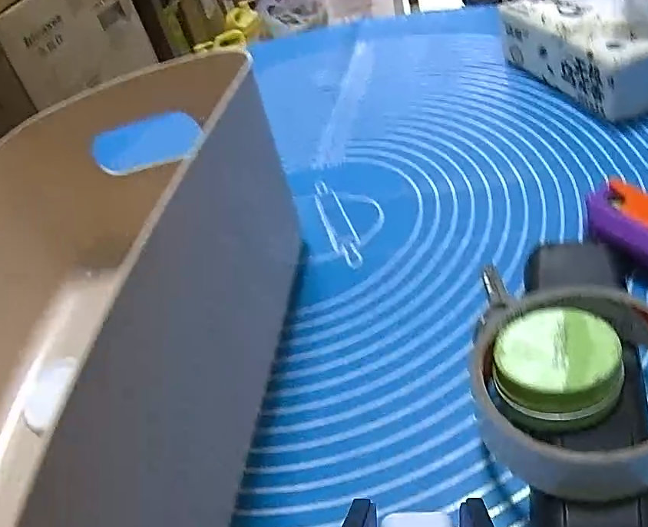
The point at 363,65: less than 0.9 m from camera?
Yep.
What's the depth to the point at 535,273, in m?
~0.252 m.
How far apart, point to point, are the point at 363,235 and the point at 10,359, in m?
~0.237 m.
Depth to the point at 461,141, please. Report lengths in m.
~0.370 m.
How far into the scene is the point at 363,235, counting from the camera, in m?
~0.328 m.
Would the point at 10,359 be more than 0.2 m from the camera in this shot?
Yep.
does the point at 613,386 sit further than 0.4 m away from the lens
Nope.
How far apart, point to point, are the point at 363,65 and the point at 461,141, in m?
~0.173 m.
